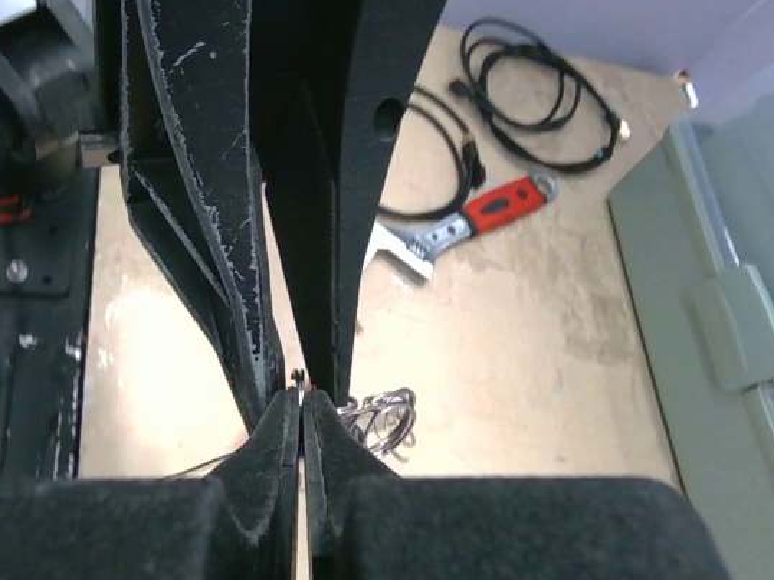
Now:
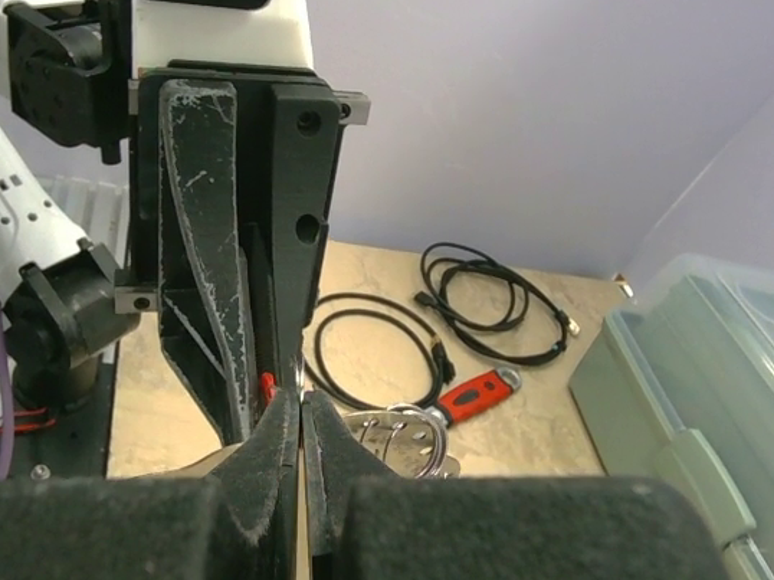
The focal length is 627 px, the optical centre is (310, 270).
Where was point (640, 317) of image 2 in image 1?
[713, 129]
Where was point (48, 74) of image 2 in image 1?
moved
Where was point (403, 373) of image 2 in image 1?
[428, 174]
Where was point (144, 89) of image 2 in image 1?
moved
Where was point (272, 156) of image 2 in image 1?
moved
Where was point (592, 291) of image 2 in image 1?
[651, 89]
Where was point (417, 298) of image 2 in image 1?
[453, 87]
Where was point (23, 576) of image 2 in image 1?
on the gripper
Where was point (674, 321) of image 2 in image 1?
[754, 138]
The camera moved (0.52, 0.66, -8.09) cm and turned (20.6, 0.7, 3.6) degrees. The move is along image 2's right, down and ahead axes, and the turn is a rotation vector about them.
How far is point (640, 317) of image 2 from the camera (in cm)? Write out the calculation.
Match in image 1: (713, 129)
Lens distortion: small
Without the rotation = (713, 129) rotated by (-20.6, -0.7, -3.6) degrees = (691, 333)
Parallax in x = 691 − 640 = 51 px
Pixels from centre = 691 − 310 = 381 px
Depth = (focal length × move right − pixels from centre × move ahead) ÷ parallax = (627 × 0.52 − 381 × (-8.09)) ÷ 51 = (326.04 − (-3082.29)) ÷ 51 = 3408.33 ÷ 51 = 66.8 cm
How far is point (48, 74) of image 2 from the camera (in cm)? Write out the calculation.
Match in image 1: it moved, so can't triangulate
Estimated depth ≈ 30.2 cm
